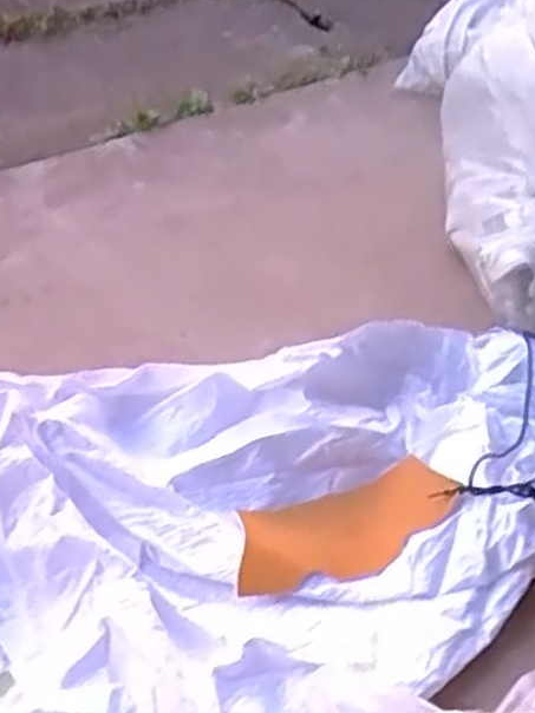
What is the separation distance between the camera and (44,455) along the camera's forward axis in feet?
2.927

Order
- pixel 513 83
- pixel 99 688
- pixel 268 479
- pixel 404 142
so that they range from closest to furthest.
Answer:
pixel 99 688 < pixel 268 479 < pixel 513 83 < pixel 404 142

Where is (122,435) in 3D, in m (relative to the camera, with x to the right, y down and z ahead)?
(-0.162, 0.088, 1.015)

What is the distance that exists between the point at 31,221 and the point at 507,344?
0.671 meters

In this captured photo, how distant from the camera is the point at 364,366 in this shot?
1.060 meters

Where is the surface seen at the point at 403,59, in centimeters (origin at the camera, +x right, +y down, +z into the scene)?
(24.5, -52.9, 168.9)

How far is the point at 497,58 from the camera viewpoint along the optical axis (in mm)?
1299

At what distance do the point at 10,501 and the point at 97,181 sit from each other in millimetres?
633

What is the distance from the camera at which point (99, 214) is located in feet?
4.359

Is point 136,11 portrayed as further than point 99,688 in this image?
Yes

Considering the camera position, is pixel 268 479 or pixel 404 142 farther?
pixel 404 142

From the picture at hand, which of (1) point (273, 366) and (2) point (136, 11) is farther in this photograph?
(2) point (136, 11)

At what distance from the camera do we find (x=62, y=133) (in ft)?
4.975

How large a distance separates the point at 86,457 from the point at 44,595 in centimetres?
14.3

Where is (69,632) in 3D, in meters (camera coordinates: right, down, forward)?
(-0.179, 0.249, 0.807)

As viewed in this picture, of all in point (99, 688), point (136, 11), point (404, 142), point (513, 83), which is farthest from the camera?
point (136, 11)

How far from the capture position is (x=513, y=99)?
1260 millimetres

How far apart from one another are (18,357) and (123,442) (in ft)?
0.731

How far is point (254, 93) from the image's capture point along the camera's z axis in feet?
5.293

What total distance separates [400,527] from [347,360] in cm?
23.6

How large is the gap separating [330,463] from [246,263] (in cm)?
40.3

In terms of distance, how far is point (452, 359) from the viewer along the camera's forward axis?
1095 millimetres

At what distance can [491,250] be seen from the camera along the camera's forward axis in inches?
46.76
